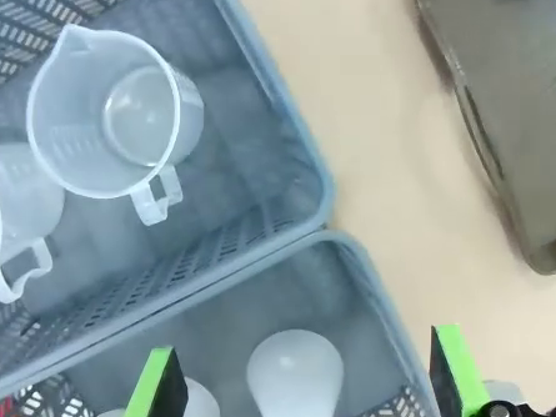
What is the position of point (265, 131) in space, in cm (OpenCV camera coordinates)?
(-1.0, -6.1, 35.4)

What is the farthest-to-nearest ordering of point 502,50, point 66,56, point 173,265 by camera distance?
point 502,50 → point 173,265 → point 66,56

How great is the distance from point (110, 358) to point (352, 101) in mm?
313

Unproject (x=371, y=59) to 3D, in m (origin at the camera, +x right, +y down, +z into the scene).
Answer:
(0.076, -0.121, 0.350)

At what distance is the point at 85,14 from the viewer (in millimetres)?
316

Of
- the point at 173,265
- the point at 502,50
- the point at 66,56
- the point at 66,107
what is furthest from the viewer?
the point at 502,50

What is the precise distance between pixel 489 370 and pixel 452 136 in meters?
0.235

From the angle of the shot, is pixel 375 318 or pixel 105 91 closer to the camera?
pixel 105 91

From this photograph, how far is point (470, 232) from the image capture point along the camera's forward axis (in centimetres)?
37.8

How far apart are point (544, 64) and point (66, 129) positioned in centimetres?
39.7

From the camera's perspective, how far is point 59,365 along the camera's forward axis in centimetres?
25.3

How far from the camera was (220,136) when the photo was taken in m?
0.354

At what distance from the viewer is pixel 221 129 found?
35.3 cm

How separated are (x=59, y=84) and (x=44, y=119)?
25mm

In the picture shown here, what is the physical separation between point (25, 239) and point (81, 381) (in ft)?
0.573

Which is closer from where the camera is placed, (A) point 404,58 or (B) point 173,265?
(B) point 173,265

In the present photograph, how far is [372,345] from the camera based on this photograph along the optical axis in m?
0.388

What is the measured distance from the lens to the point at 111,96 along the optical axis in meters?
0.345

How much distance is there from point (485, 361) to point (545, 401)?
4.45 inches

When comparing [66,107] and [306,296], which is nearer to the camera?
[66,107]

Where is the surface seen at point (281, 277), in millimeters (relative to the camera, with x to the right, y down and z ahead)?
(3, 58, 376)

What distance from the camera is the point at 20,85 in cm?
34.0

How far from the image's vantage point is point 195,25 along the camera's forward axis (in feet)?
1.110
